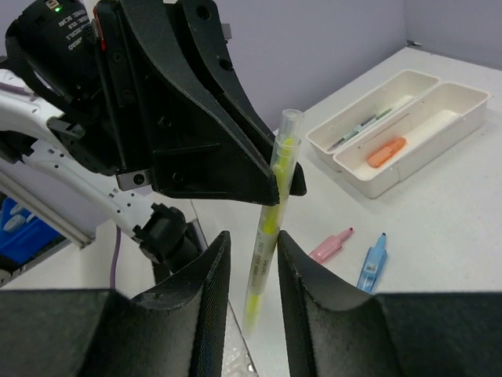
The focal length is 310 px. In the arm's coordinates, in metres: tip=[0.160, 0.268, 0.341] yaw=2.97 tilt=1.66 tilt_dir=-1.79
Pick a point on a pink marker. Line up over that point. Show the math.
Pink marker: at (333, 243)
Spot straight below the gripper: (254, 230)
Error right in the image ~ -0.003 m
Error up in the image ~ 0.207 m, after correcting for the viewing angle (in raw pixels, the point is below the landing spot)
Image right, in the arm's axes = (cos(yaw), sin(yaw)) = (cos(2.97), sin(2.97)) = (-0.985, 0.171)
Image up, in the arm's axes = (-sin(yaw), cos(yaw)) = (-0.171, -0.985)
Move = error right * image right + error up * image up = -0.003 * (-0.985, 0.171) + 0.207 * (-0.171, -0.985) = (-0.032, -0.204) m
New position = tip + move = (0.160, 0.268) + (-0.032, -0.204) = (0.128, 0.064) m
Length of the move = sqrt((-0.032)**2 + (-0.204)**2) = 0.206 m
Lined up to begin with (within 0.02 m)? 0.206 >= 0.02, so no
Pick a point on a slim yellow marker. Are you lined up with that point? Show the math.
Slim yellow marker: at (286, 147)
Spot straight below the gripper: (254, 230)
Error right in the image ~ 0.031 m
Error up in the image ~ -0.001 m
Image right, in the arm's axes = (cos(yaw), sin(yaw)) = (cos(2.97), sin(2.97)) = (-0.985, 0.171)
Image up, in the arm's axes = (-sin(yaw), cos(yaw)) = (-0.171, -0.985)
Move = error right * image right + error up * image up = 0.031 * (-0.985, 0.171) + (-0.001) * (-0.171, -0.985) = (-0.030, 0.006) m
New position = tip + move = (0.160, 0.268) + (-0.030, 0.006) = (0.130, 0.274) m
Length of the move = sqrt((-0.030)**2 + 0.006**2) = 0.031 m
Lined up (within 0.02 m)? 0.031 >= 0.02, so no
